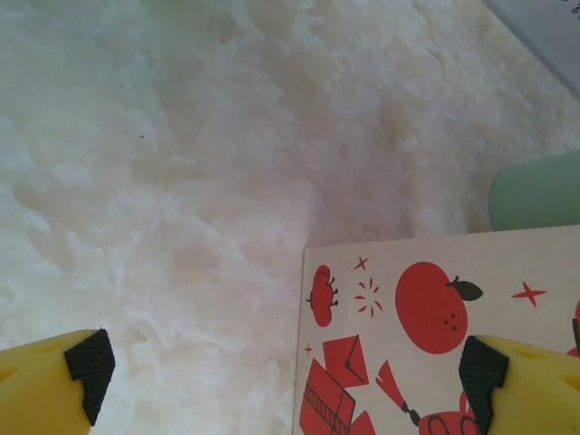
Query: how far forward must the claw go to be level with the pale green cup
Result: 23cm
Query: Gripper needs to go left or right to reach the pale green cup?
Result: right
